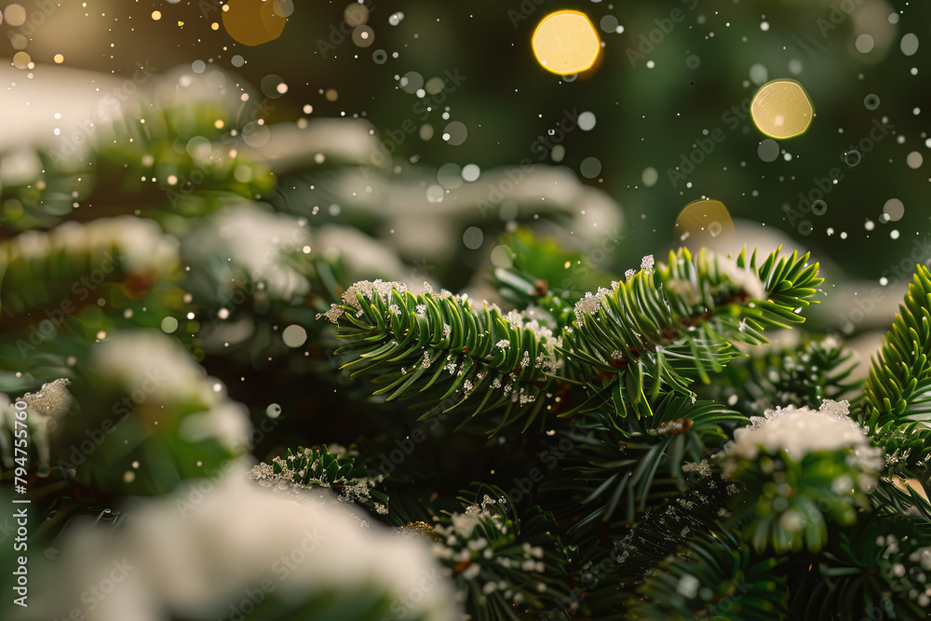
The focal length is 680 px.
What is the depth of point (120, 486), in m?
0.192
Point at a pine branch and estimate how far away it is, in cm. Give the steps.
Location: (681, 321)
Edge pixels: (570, 366), (817, 267)
Apparent size = √((817 - 570)² + (366 - 267)²) = 266 px
Physical size ≈ 7.5 cm
Depth = focal length × physical size / apparent size = 680 × 7.5 / 266 = 19.2 cm
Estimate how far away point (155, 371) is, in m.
0.199
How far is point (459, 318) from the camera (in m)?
0.209
